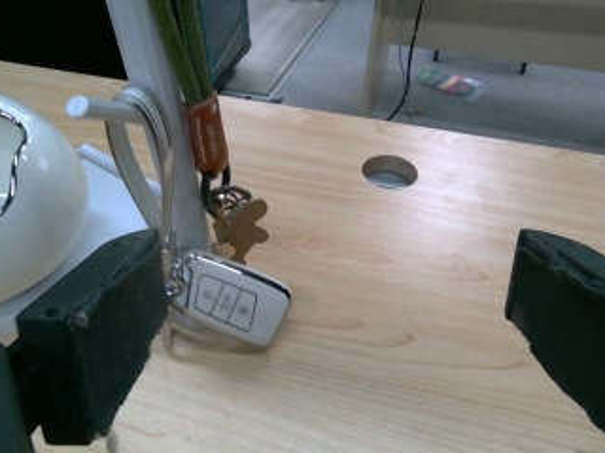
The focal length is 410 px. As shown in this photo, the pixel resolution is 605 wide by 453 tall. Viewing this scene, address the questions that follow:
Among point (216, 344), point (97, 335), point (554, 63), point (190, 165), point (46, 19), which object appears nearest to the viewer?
point (97, 335)

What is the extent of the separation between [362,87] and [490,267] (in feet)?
5.219

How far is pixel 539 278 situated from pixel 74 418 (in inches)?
3.34

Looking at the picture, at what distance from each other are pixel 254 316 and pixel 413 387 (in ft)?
0.320

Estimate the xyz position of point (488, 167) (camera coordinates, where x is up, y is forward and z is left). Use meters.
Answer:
(0.054, 0.373, -0.170)

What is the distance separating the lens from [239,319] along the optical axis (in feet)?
0.758

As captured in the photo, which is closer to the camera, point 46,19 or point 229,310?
point 229,310

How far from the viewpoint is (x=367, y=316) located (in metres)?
0.263

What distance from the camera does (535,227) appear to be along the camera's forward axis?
1.048ft

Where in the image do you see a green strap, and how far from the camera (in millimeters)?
(184, 61), 162 millimeters

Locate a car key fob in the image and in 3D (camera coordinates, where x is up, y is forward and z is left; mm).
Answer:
(229,308), at (-46, 229, 40)

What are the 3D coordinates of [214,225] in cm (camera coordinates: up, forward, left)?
(0.1, 22.4, 4.8)

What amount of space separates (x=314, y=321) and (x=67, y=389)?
206 millimetres

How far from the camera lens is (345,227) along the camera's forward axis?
31.9cm

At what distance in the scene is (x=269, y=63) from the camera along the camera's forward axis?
6.251ft

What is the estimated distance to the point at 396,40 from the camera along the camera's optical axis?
132.7 centimetres

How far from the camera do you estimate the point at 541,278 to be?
0.078 metres

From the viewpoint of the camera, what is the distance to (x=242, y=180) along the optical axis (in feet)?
1.171

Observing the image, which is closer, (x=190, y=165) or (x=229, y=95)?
(x=190, y=165)
